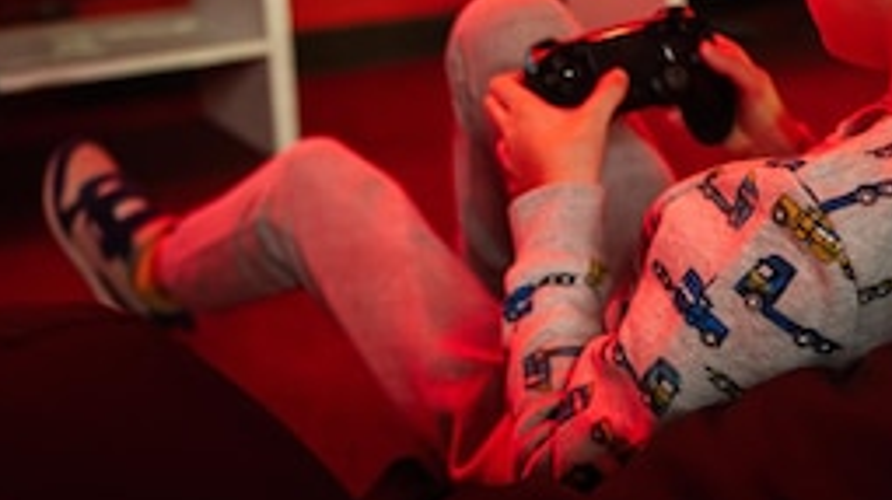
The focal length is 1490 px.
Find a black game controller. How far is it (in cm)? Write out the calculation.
Position in the image: (645, 68)
Edge pixels: (533, 54), (736, 89)
Size in pixels = sqrt((736 - 533)**2 + (89 - 54)**2) = 206 px
Real size ~ 14.5 cm
Distance from the camera = focal length * real size / size in pixels = 1490 * 14.5 / 206 = 104.9 cm
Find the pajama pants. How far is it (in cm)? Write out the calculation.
Position in the image: (400, 250)
Edge pixels: (190, 312), (631, 120)
Size in pixels = sqrt((631 - 190)**2 + (312 - 120)**2) = 481 px
Real size ~ 36.1 cm
Distance from the camera = focal length * real size / size in pixels = 1490 * 36.1 / 481 = 111.8 cm
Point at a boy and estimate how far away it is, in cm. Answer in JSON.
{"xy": [781, 236], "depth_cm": 78.7}
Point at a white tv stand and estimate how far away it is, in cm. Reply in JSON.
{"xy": [15, 57], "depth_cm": 208.9}
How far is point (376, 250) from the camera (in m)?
1.10
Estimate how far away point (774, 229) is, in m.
0.79
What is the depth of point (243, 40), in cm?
219.3
